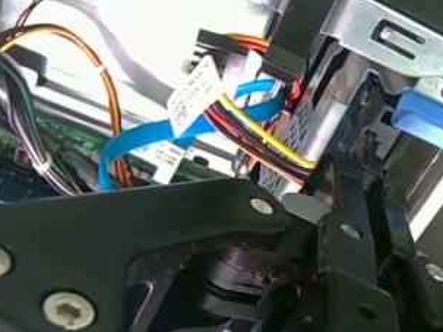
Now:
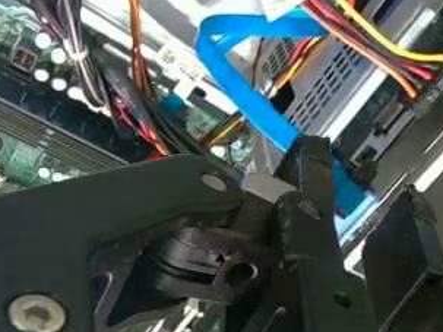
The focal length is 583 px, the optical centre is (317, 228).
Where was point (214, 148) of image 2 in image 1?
hidden
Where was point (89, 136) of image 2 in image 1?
hidden
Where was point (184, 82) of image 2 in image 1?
[163, 167]
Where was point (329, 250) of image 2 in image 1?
on the gripper
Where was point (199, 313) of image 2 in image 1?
out of view
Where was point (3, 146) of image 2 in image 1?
hidden
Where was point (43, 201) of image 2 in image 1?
on the gripper
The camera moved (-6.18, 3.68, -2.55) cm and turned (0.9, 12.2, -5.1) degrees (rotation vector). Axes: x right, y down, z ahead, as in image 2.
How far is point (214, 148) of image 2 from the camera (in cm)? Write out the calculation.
In image 1: hidden, so can't triangulate
Estimated depth ≈ 28.8 cm
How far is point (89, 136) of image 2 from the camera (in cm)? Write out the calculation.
In image 1: hidden, so can't triangulate
Estimated depth ≈ 30.5 cm
